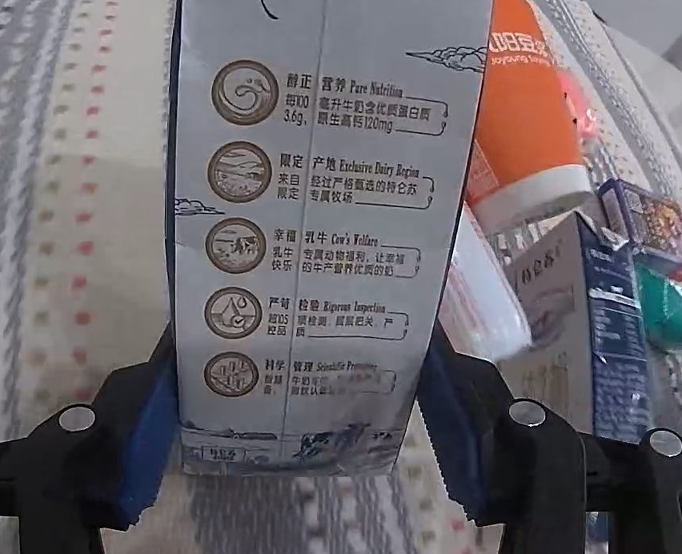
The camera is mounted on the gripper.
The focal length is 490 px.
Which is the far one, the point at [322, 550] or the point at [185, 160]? That would be the point at [322, 550].
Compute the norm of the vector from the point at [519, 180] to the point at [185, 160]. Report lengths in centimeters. They're about 12.6 centimetres apart.
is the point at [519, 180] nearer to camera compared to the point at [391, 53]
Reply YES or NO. NO
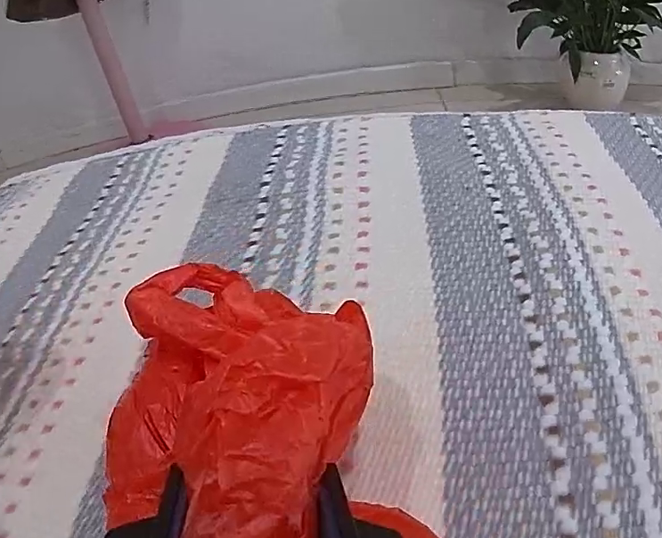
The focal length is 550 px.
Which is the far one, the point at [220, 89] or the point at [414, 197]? That would be the point at [220, 89].
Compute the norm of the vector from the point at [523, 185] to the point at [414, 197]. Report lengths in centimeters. They're about 6.1 centimetres apart.
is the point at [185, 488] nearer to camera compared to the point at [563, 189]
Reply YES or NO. YES
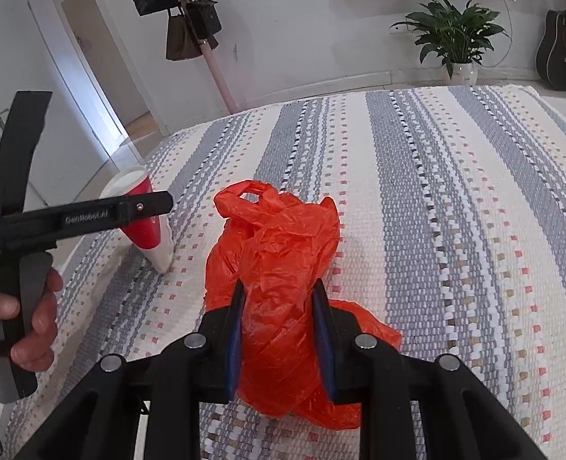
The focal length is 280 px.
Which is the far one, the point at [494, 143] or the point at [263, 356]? That would be the point at [494, 143].
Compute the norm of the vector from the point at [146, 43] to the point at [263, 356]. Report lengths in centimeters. They're about 193.6 centimetres apart.
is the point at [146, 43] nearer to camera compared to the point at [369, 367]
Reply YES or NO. NO
